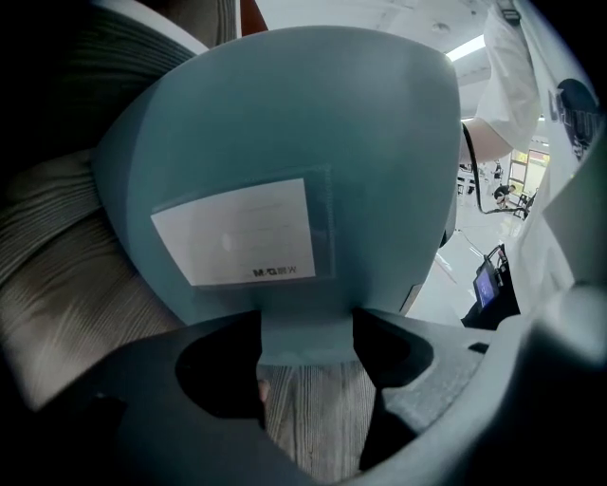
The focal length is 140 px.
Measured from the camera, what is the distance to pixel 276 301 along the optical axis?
95 mm

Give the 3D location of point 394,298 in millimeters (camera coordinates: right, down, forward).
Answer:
(69, 44, 96)

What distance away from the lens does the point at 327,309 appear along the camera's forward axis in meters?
0.11

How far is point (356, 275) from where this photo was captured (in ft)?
0.27

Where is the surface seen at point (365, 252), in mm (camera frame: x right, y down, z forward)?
(32, 6, 72)

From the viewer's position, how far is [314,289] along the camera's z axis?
10.1 centimetres

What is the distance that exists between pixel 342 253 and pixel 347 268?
1.1 cm

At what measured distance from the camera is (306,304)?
0.11 meters

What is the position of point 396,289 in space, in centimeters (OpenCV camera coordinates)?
(6.7, 3.6, 9.1)

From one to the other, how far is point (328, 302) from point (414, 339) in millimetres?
74

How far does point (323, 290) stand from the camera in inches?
4.06

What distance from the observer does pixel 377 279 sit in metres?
0.08

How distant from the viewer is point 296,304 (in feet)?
0.34

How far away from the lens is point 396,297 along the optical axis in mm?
96
